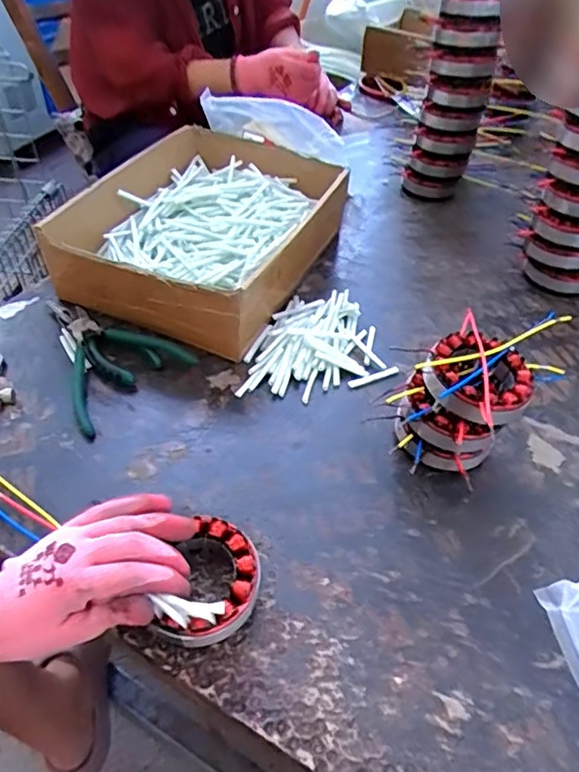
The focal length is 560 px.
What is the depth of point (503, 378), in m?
0.45
